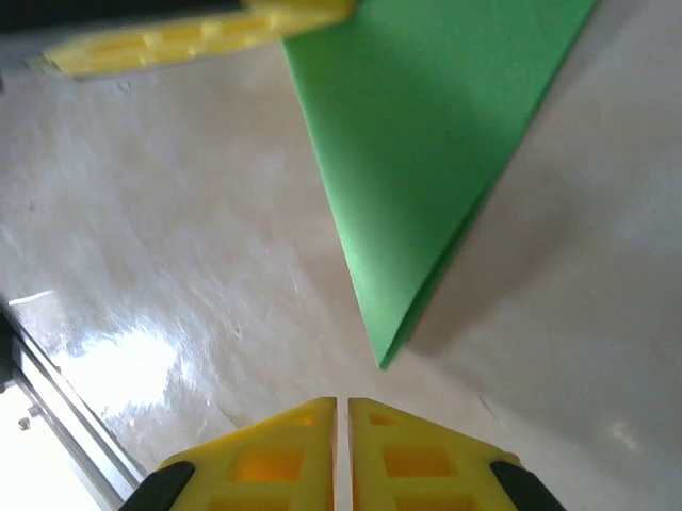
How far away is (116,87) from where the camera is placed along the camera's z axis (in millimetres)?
149

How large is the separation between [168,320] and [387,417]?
11.6 cm

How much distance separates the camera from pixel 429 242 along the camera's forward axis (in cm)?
9.8

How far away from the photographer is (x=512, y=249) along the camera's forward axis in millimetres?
90

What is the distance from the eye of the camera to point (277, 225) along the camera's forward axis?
4.86 inches

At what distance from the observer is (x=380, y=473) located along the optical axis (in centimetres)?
6.1

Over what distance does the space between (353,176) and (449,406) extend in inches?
2.51

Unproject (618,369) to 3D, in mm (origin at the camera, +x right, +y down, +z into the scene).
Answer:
(56, 22, 84)

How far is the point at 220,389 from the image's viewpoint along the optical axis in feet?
0.522

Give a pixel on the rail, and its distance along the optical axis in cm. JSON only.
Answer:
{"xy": [64, 426], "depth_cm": 25.7}

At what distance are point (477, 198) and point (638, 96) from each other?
33 millimetres

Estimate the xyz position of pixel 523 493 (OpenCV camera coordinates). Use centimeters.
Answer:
(2.5, 3.2, 5.6)

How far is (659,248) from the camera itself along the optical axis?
2.98 inches

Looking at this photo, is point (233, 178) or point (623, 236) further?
point (233, 178)

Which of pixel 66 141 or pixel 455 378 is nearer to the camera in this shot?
pixel 455 378

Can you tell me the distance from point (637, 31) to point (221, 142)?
10.4 cm

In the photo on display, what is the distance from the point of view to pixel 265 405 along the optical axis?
0.147 metres
